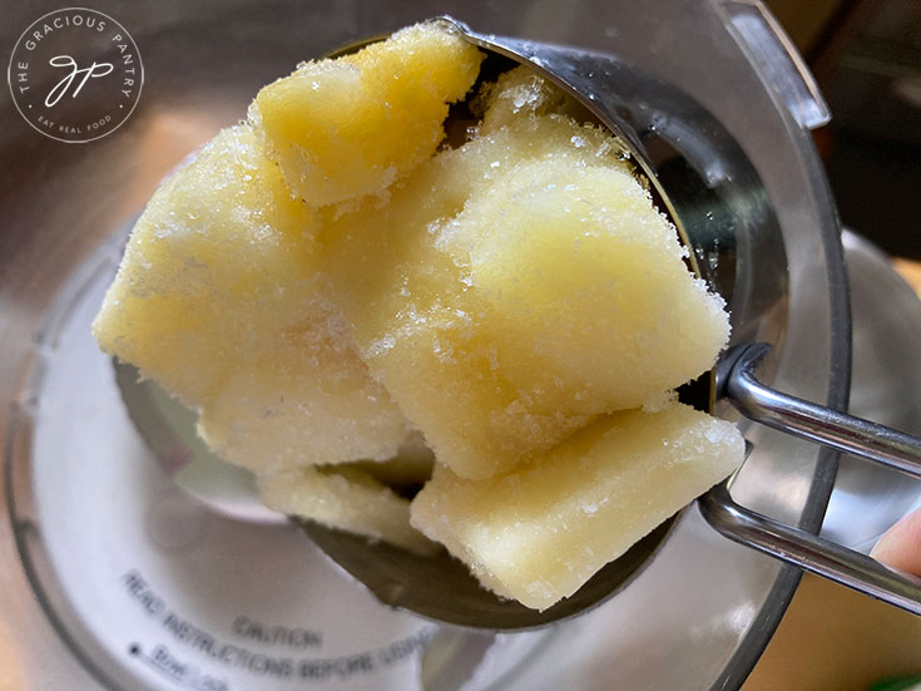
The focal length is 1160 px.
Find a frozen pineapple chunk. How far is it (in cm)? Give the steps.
Pixel: (520, 292)
Edge pixels: (336, 292), (719, 300)
Size in the image = sqrt((719 - 336)**2 + (300 - 292)**2) = 383 px
Physical size ~ 3.9 cm
Distance from the camera = focal length * physical size / size in the image = 1160 * 3.9 / 383 = 11.8 cm
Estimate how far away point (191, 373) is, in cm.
13.7
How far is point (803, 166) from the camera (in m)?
0.149
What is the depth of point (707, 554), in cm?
15.0
